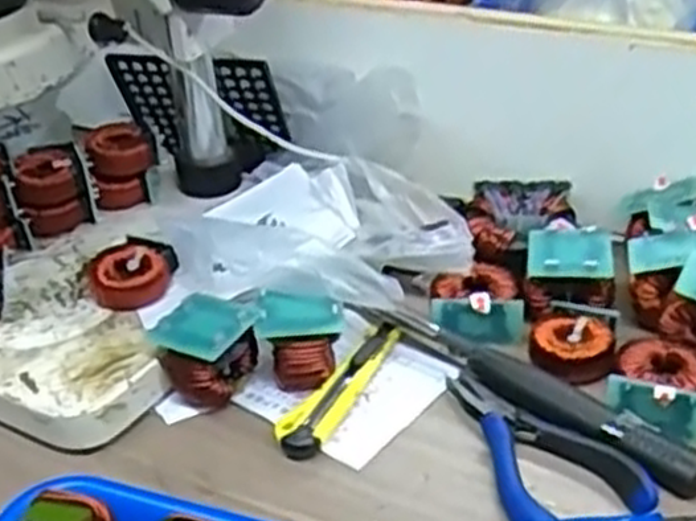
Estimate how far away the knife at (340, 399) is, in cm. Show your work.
Edge pixels: (400, 333), (282, 452)
Real size across the line of sight: about 8.9 cm
Size in pixels = sqrt((400 - 282)^2 + (452 - 333)^2) = 168 px
Focal length: about 960 px
Depth = focal length * real size / size in pixels = 960 * 8.9 / 168 = 50.9 cm
